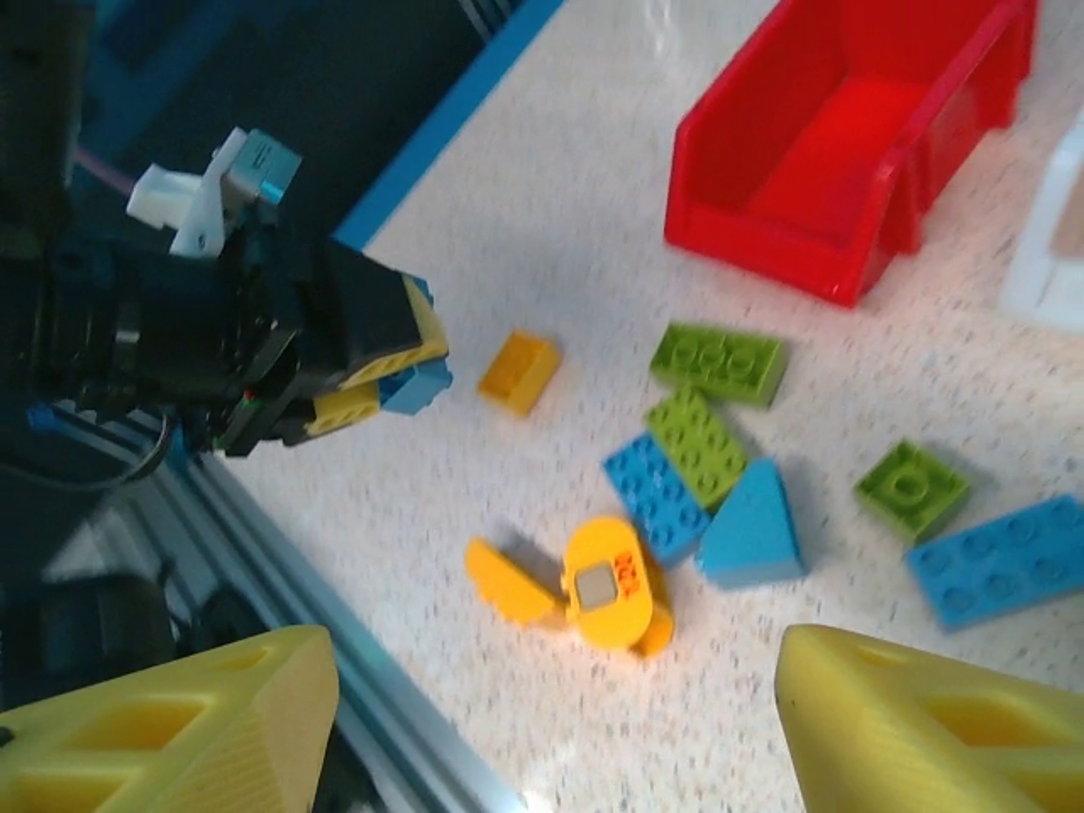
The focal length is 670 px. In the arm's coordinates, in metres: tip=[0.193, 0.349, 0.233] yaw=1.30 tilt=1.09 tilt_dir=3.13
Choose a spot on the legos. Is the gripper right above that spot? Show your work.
Legos: pixel (703, 449)
Spot straight below the gripper: (802, 770)
Error right in the picture: about -0.016 m
Error up in the picture: about 0.140 m
Picture right, in the arm's axes = (cos(yaw), sin(yaw)) = (cos(1.30), sin(1.30)) = (0.267, 0.964)
Picture up, in the arm's axes = (-sin(yaw), cos(yaw)) = (-0.964, 0.267)
Move = error right * picture right + error up * picture up = -0.016 * (0.267, 0.964) + 0.140 * (-0.964, 0.267) = (-0.139, 0.022) m
Target = tip + move = (0.193, 0.349) + (-0.139, 0.022) = (0.054, 0.371) m
Distance to move = sqrt((-0.139)^2 + 0.022^2) = 0.141 m
Lined up (within 0.02 m)? 0.141 >= 0.02, so no
